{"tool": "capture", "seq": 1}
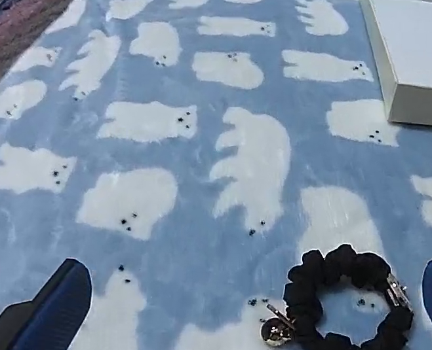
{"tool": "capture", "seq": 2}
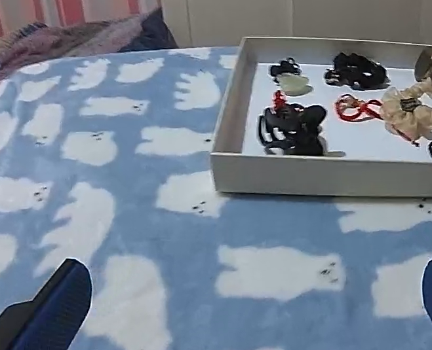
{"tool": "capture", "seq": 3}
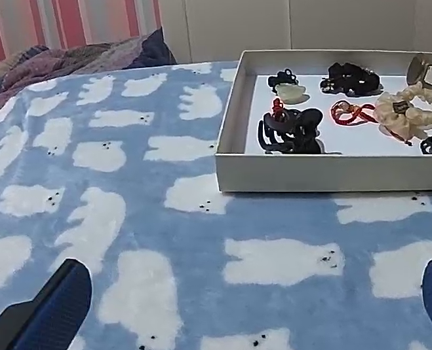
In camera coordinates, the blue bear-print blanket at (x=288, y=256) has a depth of 25.3 centimeters.
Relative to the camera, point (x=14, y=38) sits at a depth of 188.3 centimeters.
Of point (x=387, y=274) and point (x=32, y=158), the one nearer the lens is point (x=387, y=274).
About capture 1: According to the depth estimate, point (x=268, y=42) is 34.4 centimeters from the camera.
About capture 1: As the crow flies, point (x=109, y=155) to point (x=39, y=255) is 8.4 centimeters.
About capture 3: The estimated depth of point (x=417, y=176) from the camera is 27.6 centimeters.
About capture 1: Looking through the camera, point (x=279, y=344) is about 17.0 centimeters away.
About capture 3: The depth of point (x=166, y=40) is 121.6 centimeters.
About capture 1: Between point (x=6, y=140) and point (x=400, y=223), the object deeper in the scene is point (x=6, y=140).
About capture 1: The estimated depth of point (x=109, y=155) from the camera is 26.3 centimeters.
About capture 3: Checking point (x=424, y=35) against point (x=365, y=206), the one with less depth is point (x=365, y=206).
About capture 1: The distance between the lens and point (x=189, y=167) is 25.1 centimeters.
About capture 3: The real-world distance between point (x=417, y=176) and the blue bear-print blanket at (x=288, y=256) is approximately 11.8 centimeters.
